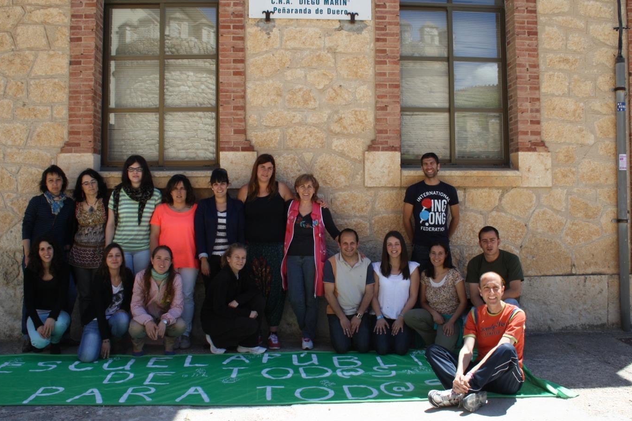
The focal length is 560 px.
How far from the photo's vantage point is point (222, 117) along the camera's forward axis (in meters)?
6.24

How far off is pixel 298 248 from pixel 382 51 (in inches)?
96.7

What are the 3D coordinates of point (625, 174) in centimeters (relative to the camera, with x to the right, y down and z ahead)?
(357, -41, 644)

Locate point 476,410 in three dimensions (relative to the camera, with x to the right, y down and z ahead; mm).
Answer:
(1135, 1409, 3992)

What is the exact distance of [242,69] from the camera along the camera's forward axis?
6260mm

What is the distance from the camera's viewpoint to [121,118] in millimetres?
6650

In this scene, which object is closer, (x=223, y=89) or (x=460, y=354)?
(x=460, y=354)

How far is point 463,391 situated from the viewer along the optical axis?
3.97m

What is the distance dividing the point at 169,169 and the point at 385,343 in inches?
124

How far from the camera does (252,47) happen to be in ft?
20.7

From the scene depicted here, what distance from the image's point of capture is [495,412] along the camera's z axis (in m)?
3.97

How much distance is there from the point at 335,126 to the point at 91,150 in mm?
2700

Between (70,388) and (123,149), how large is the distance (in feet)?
9.99

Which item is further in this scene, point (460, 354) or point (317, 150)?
point (317, 150)

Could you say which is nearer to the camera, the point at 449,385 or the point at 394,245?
the point at 449,385

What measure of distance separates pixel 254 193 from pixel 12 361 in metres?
2.74

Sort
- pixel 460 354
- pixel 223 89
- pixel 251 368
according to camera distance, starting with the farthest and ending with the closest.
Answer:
pixel 223 89 > pixel 251 368 > pixel 460 354

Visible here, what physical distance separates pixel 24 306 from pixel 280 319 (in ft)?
8.12

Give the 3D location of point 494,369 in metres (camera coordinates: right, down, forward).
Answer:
(1.27, 1.13, 4.04)

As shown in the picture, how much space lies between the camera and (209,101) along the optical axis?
6.62 meters

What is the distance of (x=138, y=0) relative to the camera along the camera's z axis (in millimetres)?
6649

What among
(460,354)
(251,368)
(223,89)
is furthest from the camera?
(223,89)

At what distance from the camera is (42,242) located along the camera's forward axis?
542cm
